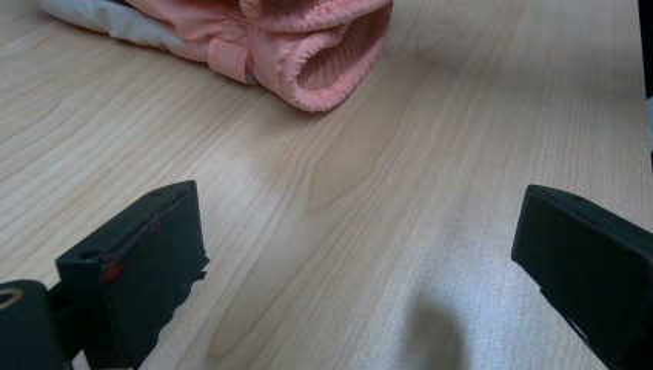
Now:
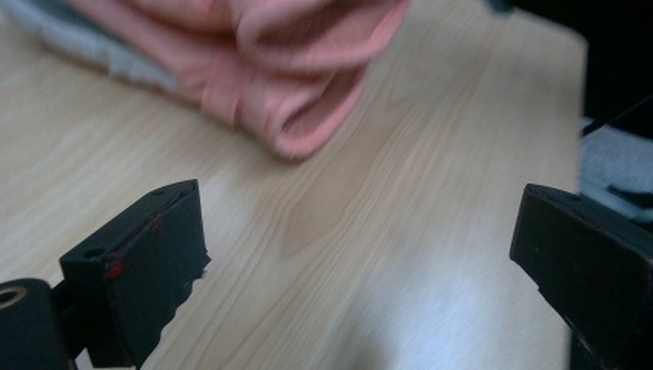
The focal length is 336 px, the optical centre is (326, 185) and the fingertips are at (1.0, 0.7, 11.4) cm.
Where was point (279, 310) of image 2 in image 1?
[308, 271]
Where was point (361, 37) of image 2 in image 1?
out of view
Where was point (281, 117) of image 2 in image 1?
[293, 73]
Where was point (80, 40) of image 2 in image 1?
[77, 2]
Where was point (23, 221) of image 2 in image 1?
[19, 184]
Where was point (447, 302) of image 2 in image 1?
[506, 260]
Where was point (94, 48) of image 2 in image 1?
[93, 8]
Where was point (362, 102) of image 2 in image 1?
[390, 45]
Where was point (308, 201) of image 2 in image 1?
[334, 153]
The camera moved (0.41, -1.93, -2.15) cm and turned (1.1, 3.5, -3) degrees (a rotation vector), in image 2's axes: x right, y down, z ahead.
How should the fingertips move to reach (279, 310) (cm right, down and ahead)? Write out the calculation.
In image 1: (308, 271)
Lens distortion: small
With the camera's turn undone = (308, 271) rotated by (-1.1, -3.5, 3) degrees = (282, 277)
Shift in y = 277 - 310 = -33 px
Pixels from centre = 277 - 185 = 92 px
Depth = (focal length × move down - pixels from centre × move ahead) / shift = (336 × (-1.93) - 92 × (-2.15)) / (-33) = (-648.48 - (-197.8)) / (-33) = -450.68 / (-33) = 13.7 cm
Right of the camera = (x - centre x) × depth / focal length = (279 - 326) × 13.7 / 336 = -1.9 cm
Down from the camera = (y - centre y) × depth / focal length = (310 - 185) × 13.7 / 336 = 5.1 cm
Offset = (right, down, depth) - fingertips = (-1.9, 5.1, 13.7) - (1.0, 0.7, 11.4) = (-2.9, 4.4, 2.3) cm
Between the fingers? no
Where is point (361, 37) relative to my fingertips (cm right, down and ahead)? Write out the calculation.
In image 1: out of view, so can't triangulate
Depth ≈ 16.5 cm
Right of the camera = (x - centre x) × depth / focal length = (361 - 326) × 16.5 / 336 = 1.7 cm
Down from the camera = (y - centre y) × depth / focal length = (37 - 185) × 16.5 / 336 = -7.3 cm
Offset = (right, down, depth) - fingertips = (1.7, -7.3, 16.5) - (1.0, 0.7, 11.4) = (0.7, -8.0, 5.1) cm
Between the fingers? no
